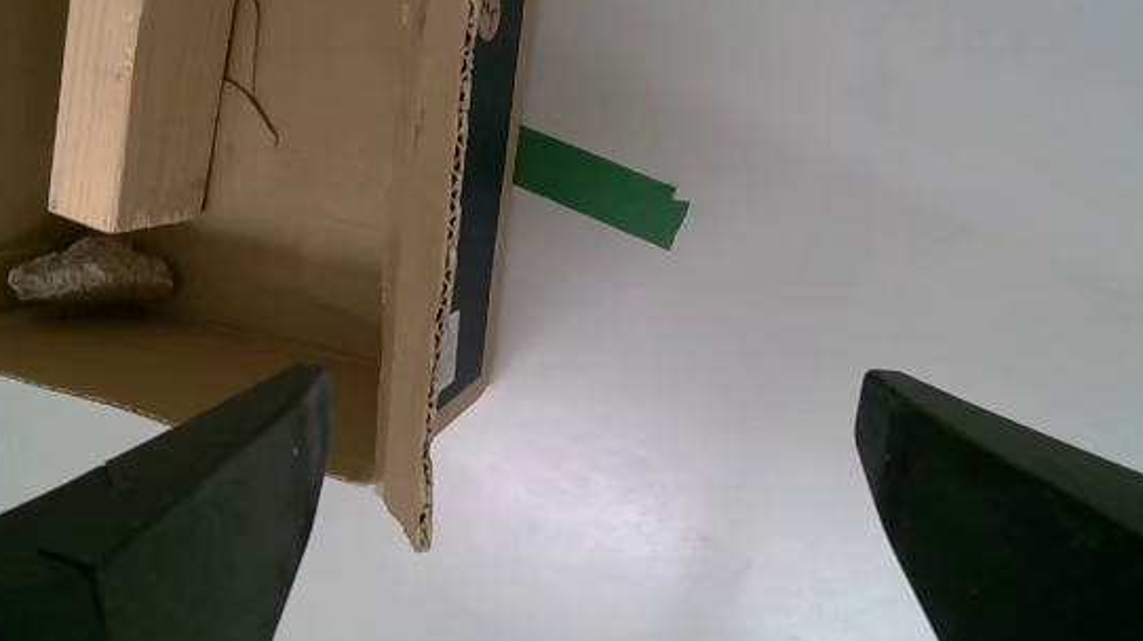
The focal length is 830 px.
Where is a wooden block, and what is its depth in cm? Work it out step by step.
Position in the image: (152, 5)
Opposite edges: (63, 74), (219, 91)
Size in the image = √((219 − 63)² + (91 − 74)²) = 157 px
Actual size ≈ 6.4 cm
Depth = focal length × actual size / size in the image = 830 × 6.4 / 157 = 33.8 cm
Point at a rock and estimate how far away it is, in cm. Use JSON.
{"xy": [100, 268], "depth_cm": 37.7}
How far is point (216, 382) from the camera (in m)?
0.342
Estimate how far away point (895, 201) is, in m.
0.319
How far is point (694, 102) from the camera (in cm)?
33.5
